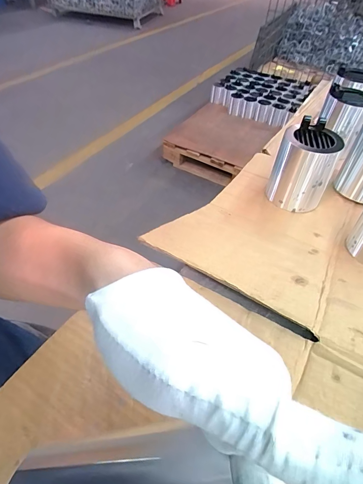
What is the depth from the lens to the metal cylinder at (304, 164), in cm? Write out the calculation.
Edges: (323, 118), (284, 210)
Real size parallel to the image plane: about 16.0 cm
Apparent size = sqrt((323 - 284)^2 + (210 - 118)^2) = 100 px
Focal length: about 310 px
Distance from the camera = focal length * real size / apparent size = 310 * 16.0 / 100 = 49.6 cm
